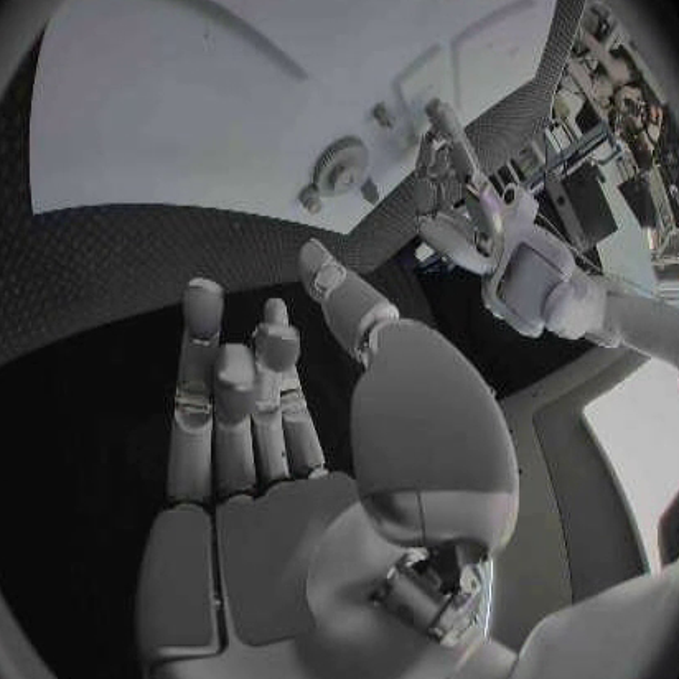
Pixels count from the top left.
<question>How far is point x=368, y=150 away from point x=373, y=259, in cm? A rough figure will do.</question>
<answer>41 cm</answer>
<question>What's the distance to point x=152, y=284 from the camera position, in cm? A rough figure will do.</question>
<answer>17 cm</answer>
<question>So which is further, point x=210, y=267 or point x=279, y=271?</question>
<answer>point x=279, y=271</answer>
<question>Depth to point x=396, y=172, please. (in cm) A rough figure will do.</question>
<answer>27 cm</answer>
<question>Along the viewing direction, how far away is point x=368, y=150, in cm? A rough figure will do.</question>
<answer>20 cm</answer>
